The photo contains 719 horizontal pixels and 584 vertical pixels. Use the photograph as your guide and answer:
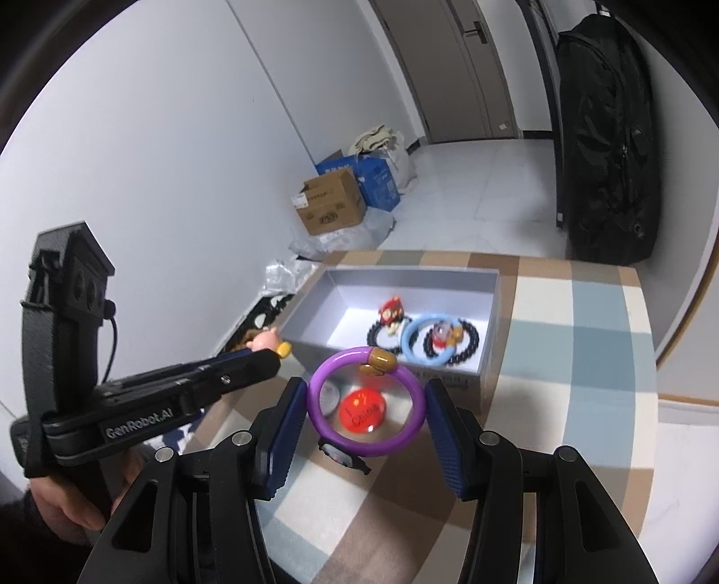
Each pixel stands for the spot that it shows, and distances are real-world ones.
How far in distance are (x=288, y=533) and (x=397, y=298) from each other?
0.804 ft

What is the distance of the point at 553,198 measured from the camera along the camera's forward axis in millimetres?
1032

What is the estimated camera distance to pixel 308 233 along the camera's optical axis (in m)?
1.247

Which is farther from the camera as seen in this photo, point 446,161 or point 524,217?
point 446,161

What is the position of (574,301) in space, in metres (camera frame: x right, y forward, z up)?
(0.206, 0.219, 0.011)

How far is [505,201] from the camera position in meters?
1.136

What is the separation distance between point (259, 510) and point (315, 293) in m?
0.224

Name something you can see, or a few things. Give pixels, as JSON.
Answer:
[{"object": "thin black cable", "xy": [114, 341]}]

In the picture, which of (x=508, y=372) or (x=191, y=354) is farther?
(x=191, y=354)

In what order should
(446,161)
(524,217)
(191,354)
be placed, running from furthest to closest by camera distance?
(446,161) > (524,217) > (191,354)

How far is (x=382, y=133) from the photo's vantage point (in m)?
1.232

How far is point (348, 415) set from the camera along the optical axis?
0.229 m

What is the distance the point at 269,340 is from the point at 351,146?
5.030 feet

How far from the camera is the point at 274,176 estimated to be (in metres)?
1.098

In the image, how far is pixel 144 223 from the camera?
0.684 m

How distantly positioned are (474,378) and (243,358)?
0.137m

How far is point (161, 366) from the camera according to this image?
0.807 m

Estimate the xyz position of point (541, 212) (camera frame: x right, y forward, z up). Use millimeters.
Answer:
(769, 991, 442)
